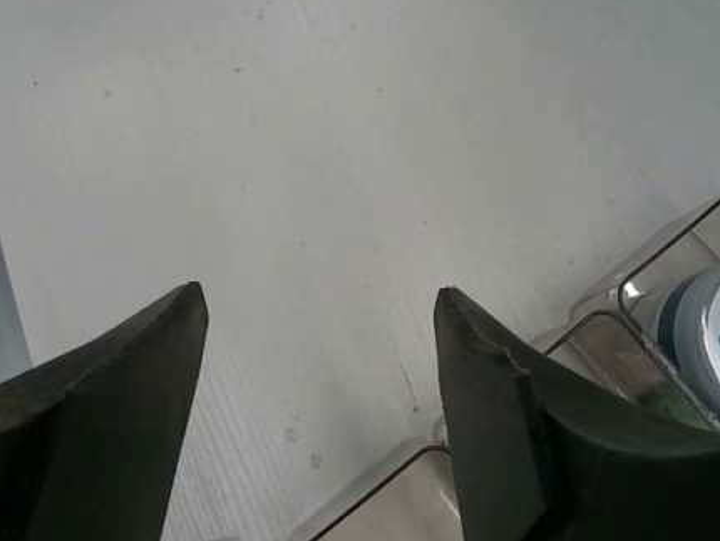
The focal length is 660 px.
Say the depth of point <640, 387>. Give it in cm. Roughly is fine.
26 cm.
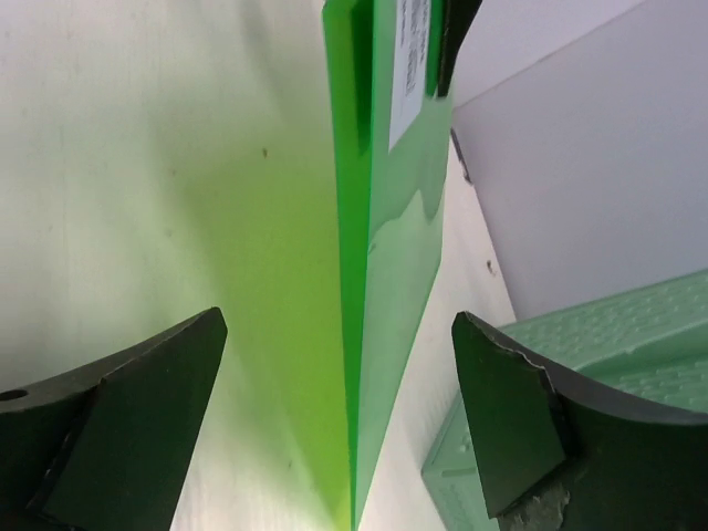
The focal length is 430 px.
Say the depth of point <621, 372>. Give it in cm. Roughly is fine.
43 cm.
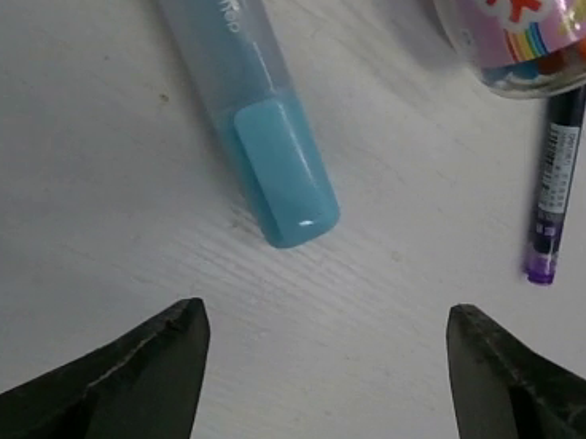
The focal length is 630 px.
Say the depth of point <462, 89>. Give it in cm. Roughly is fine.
19 cm.
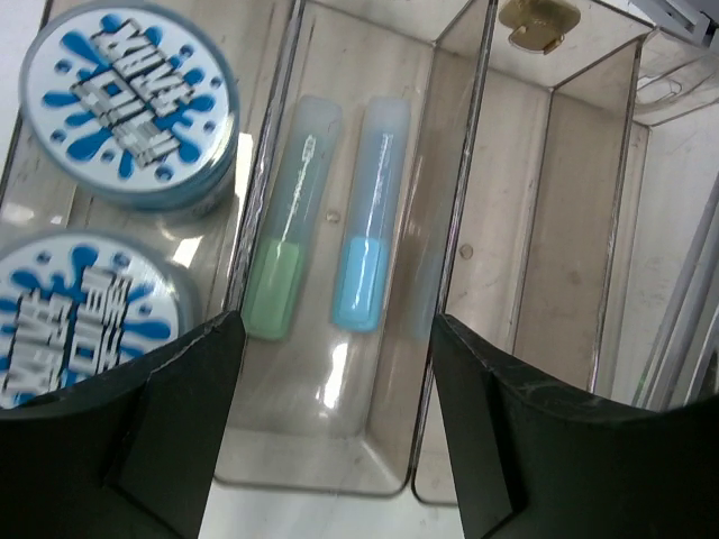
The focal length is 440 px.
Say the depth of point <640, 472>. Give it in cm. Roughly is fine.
5 cm.
